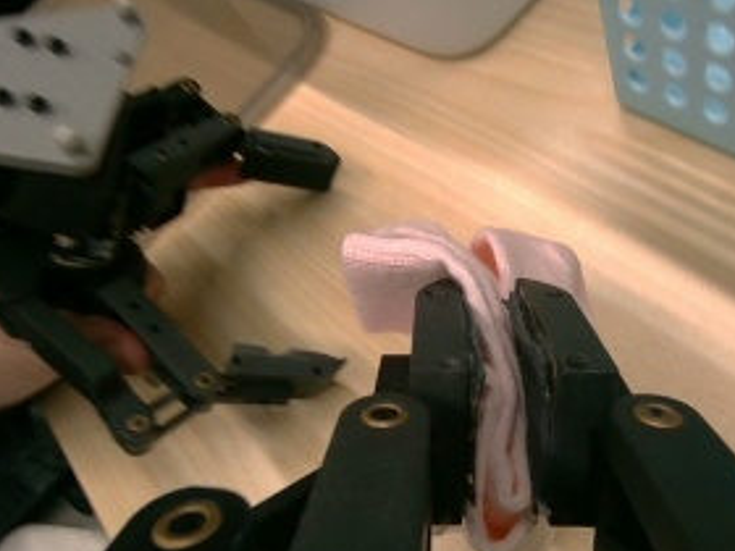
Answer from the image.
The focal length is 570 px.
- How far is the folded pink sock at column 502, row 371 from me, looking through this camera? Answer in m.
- 0.09 metres.
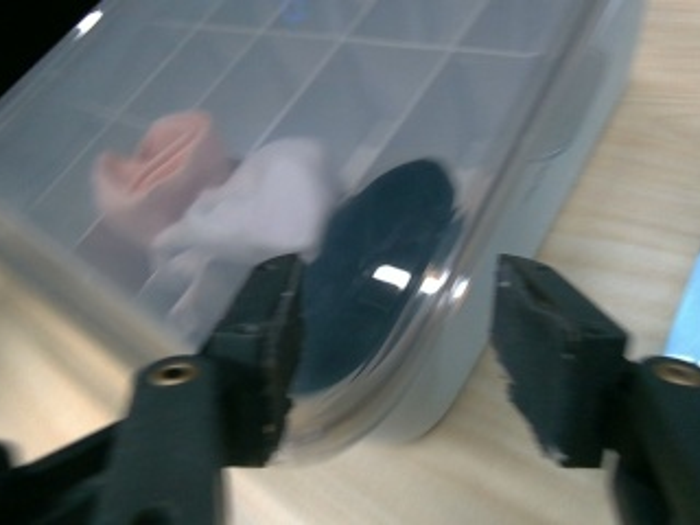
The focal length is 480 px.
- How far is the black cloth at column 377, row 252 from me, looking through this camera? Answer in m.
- 0.13 metres.
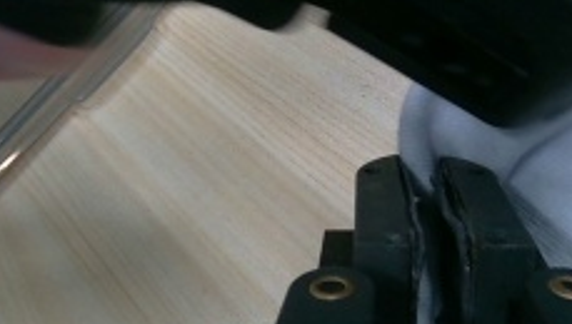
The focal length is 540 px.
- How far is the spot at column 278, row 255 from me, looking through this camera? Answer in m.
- 0.15 metres.
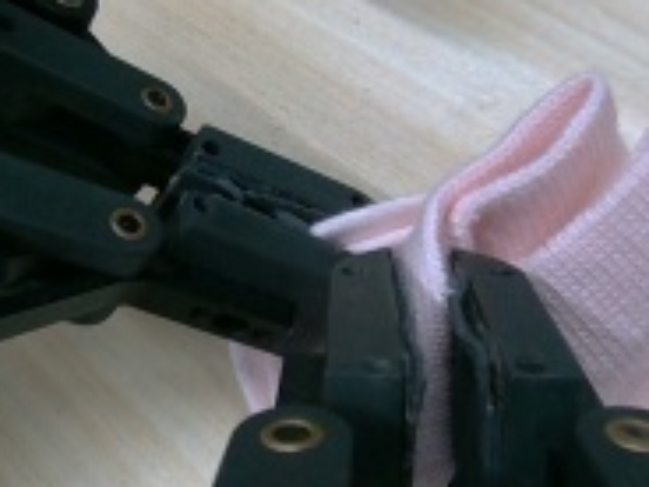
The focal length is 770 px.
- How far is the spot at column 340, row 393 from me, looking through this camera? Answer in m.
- 0.07 metres.
